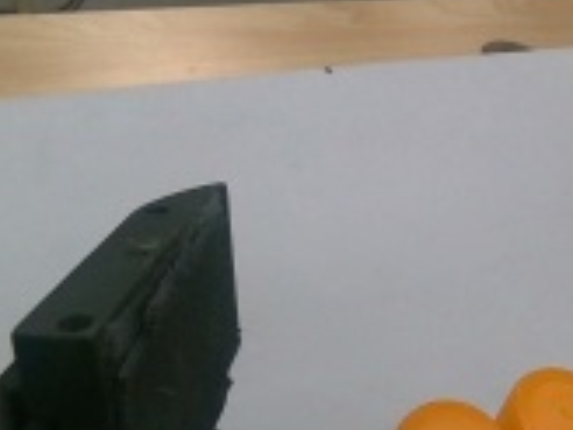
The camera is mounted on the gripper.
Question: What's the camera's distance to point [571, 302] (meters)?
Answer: 0.31 m

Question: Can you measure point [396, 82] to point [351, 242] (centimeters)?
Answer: 13 cm

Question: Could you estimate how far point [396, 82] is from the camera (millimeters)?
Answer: 419 mm

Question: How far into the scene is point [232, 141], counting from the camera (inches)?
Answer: 14 in

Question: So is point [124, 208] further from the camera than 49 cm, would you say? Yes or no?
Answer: no

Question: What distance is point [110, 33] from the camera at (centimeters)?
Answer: 45 cm

